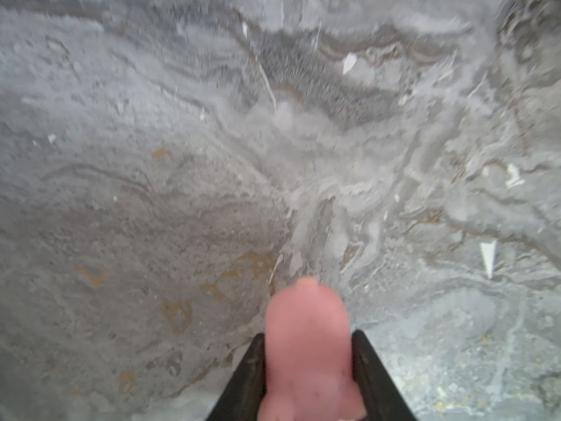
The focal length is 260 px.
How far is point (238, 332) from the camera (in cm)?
12.3
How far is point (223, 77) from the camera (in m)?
0.138
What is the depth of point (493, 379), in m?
0.135
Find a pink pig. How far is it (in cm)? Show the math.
Position in the image: (313, 391)
Edges: (265, 348), (351, 348)
Span in the image = 351 - 265 = 86 px
Physical span: about 2.8 cm
Distance = focal length * physical span / span in the image = 260 * 2.8 / 86 = 8.5 cm
